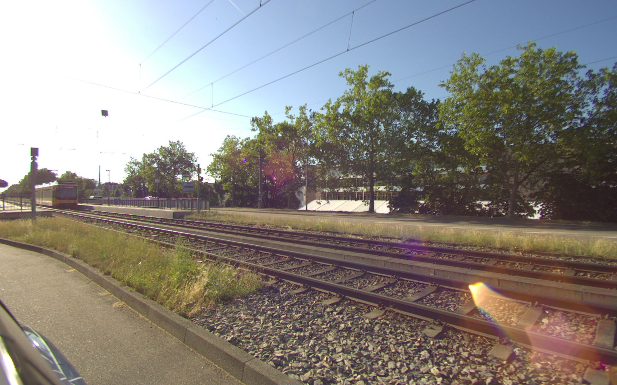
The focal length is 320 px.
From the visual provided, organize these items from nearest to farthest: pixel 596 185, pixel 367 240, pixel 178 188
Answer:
pixel 367 240 → pixel 596 185 → pixel 178 188

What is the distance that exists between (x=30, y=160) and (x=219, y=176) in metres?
30.6

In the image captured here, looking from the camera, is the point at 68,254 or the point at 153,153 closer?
the point at 68,254

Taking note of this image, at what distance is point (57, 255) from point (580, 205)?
2777cm

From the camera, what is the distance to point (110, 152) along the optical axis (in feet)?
101

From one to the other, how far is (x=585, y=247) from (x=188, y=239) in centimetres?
1097

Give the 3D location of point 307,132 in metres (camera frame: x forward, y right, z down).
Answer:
(38.46, 0.48, -6.83)

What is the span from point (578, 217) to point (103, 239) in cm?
2781

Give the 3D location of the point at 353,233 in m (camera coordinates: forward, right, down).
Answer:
(11.47, 1.79, 1.46)

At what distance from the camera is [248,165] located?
49.2 m

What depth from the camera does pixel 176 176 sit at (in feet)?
210

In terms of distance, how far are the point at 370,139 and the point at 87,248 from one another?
27.8 m

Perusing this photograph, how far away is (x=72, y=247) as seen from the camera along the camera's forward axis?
7.36 metres

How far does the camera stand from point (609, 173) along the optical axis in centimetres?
1808

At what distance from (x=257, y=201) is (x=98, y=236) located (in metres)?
43.2

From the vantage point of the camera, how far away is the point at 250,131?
40.0 m

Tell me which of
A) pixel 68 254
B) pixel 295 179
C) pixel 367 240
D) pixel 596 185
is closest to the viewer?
pixel 68 254

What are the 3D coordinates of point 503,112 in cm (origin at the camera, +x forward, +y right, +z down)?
(2060, 1282, -494)

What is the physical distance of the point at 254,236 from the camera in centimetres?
1102

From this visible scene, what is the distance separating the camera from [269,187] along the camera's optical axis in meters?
55.5

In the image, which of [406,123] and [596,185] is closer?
[596,185]

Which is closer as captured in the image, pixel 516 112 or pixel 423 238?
pixel 423 238

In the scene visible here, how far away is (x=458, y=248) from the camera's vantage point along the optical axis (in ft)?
25.4
